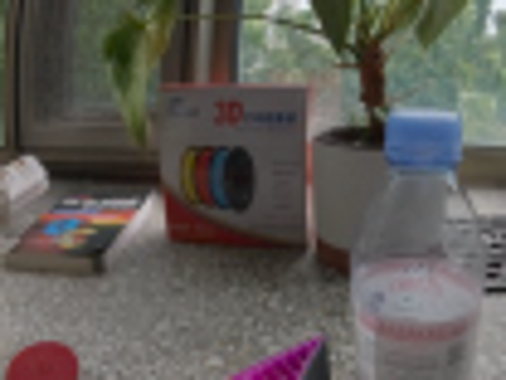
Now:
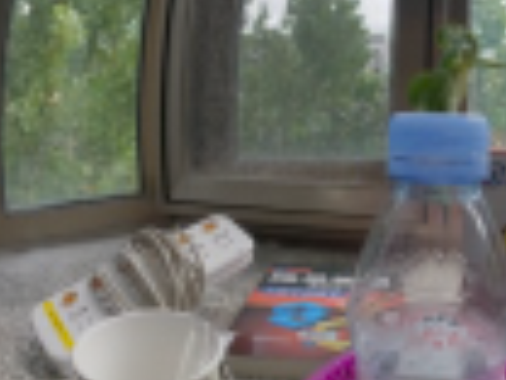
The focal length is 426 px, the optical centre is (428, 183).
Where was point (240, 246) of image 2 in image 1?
[37, 176]
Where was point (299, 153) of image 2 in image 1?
[110, 99]
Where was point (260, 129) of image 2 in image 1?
[84, 80]
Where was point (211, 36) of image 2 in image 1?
[54, 4]
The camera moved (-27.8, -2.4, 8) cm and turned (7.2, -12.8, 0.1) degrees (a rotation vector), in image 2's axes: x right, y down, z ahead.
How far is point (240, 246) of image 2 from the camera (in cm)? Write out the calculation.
Same point in image 1: (37, 176)
Lens distortion: too large to triangulate
Depth ≈ 49.1 cm
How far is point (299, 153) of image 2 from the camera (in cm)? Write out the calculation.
Same point in image 1: (110, 99)
Lens distortion: too large to triangulate
Depth ≈ 82.5 cm
